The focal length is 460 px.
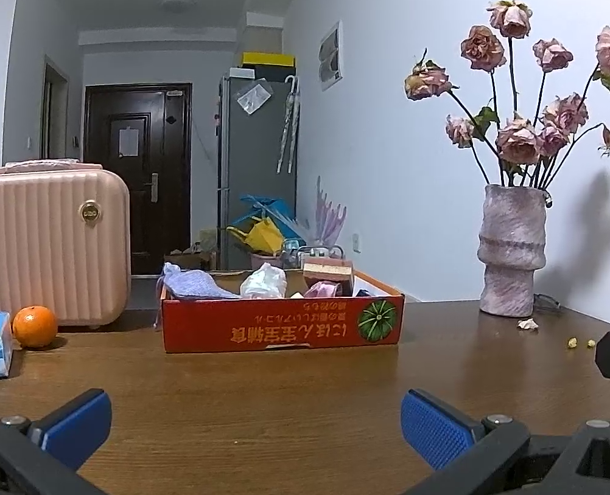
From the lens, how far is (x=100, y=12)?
11.870ft

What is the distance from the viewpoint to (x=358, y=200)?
2.165 metres

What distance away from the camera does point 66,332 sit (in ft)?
1.950

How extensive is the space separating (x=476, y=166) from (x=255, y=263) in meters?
2.008

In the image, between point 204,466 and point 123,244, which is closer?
point 204,466

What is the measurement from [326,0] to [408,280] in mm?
1854

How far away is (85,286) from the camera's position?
0.598 m

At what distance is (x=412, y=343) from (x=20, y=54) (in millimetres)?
3128

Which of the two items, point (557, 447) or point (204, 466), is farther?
point (204, 466)

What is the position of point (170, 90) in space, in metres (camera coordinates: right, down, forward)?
(-1.431, -1.742, 4.621)

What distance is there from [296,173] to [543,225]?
8.687 feet

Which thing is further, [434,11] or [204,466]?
[434,11]

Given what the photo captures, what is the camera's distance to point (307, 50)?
2.961m

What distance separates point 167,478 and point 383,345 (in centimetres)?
38.8

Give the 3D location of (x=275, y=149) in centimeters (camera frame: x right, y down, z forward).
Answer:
(-20.7, -71.1, 326.3)

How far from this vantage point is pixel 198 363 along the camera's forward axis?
52.2cm

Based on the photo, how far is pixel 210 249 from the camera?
15.358 ft

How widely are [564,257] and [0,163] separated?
2883 mm

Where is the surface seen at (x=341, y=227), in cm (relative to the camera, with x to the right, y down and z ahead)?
(19.5, -10.5, 240.7)

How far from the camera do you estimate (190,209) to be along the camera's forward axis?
4.872 m

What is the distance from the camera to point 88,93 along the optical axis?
14.373 feet

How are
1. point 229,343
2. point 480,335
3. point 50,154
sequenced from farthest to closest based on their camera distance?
point 50,154 → point 480,335 → point 229,343

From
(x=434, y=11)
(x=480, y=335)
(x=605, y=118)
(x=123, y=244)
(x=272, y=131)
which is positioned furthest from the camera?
(x=272, y=131)
